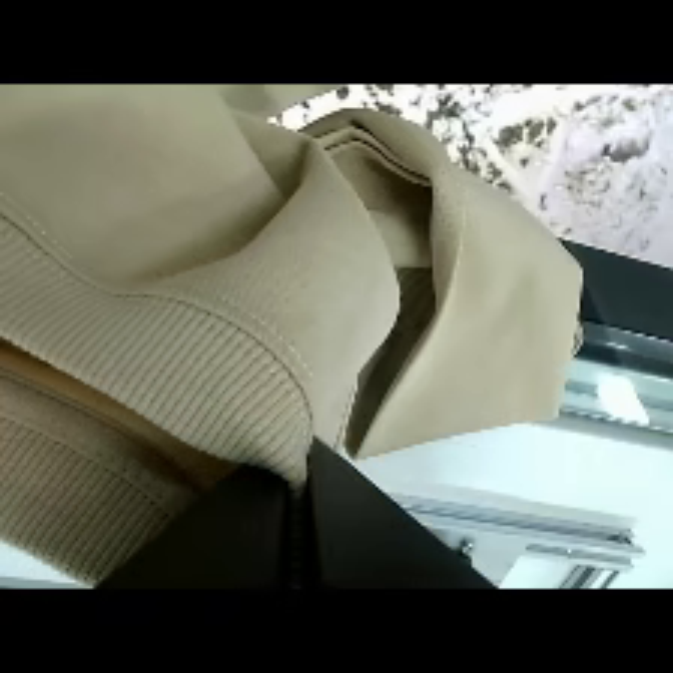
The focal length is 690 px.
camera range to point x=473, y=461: 43.2 cm
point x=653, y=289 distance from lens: 37.8 cm
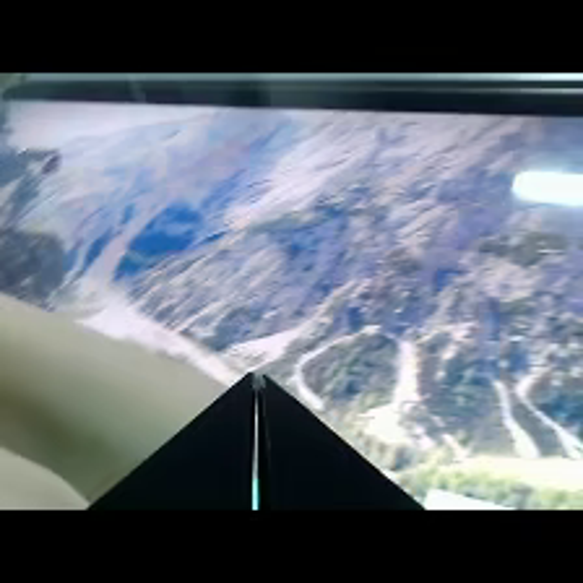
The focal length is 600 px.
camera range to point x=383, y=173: 42.4 cm
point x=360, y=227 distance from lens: 38.8 cm
